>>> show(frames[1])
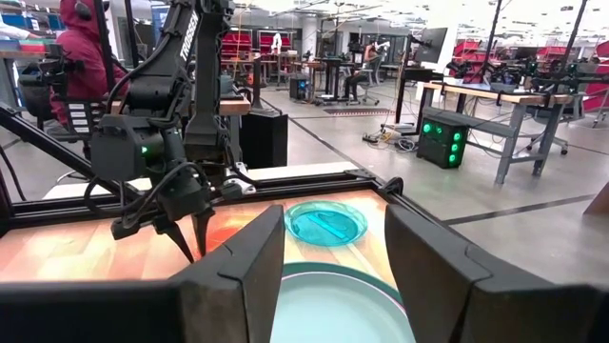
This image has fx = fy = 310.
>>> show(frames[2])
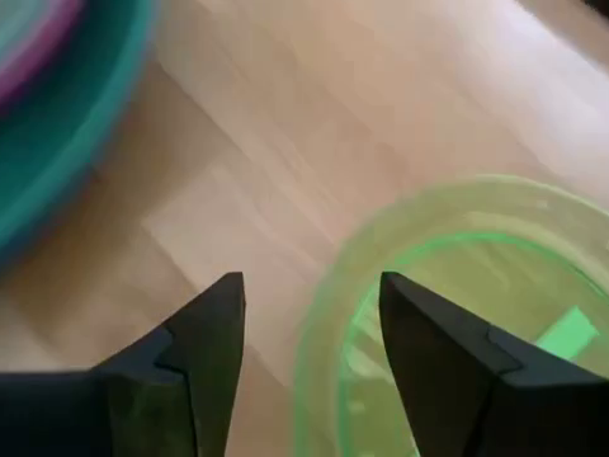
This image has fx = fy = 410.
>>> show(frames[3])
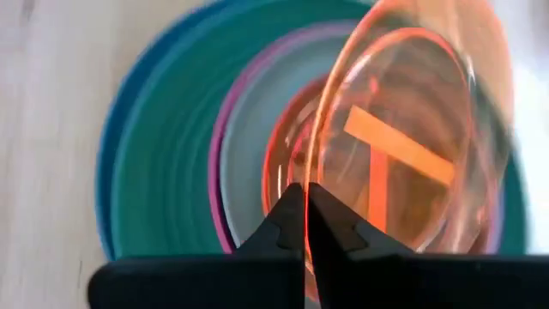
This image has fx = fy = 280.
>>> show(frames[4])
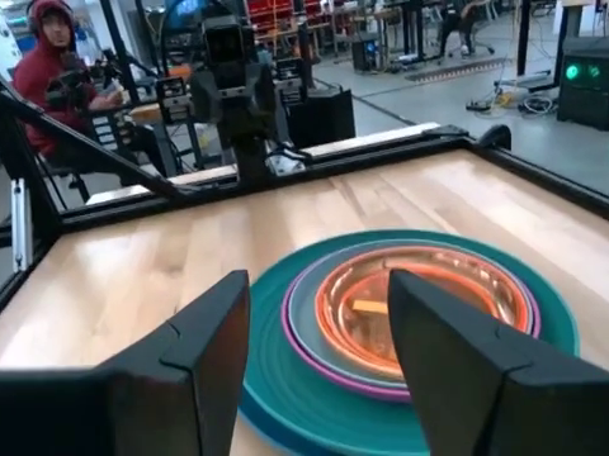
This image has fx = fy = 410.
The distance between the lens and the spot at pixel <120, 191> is 0.78 metres.
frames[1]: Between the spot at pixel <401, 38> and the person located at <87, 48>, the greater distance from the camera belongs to the spot at pixel <401, 38>.
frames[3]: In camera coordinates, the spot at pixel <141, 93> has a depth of 0.15 metres.
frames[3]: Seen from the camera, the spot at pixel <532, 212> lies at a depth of 0.22 metres.
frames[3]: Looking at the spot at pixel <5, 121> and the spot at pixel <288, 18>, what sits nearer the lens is the spot at pixel <5, 121>.
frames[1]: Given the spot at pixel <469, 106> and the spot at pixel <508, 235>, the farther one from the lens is the spot at pixel <469, 106>.
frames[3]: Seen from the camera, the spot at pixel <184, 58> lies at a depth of 0.16 metres.
